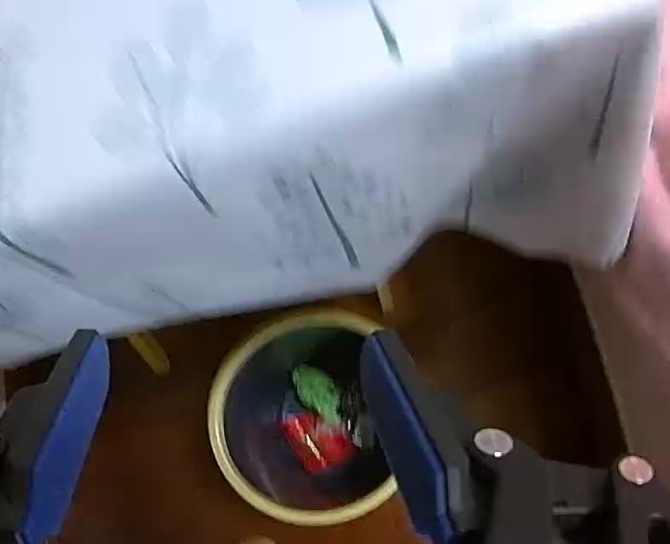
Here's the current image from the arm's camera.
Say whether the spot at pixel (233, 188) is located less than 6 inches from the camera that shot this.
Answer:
no
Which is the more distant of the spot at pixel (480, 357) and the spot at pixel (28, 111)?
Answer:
the spot at pixel (480, 357)
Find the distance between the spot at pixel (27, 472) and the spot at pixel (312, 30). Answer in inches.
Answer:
approx. 7.1 inches
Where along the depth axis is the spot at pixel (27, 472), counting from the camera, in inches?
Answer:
approx. 2.6 inches
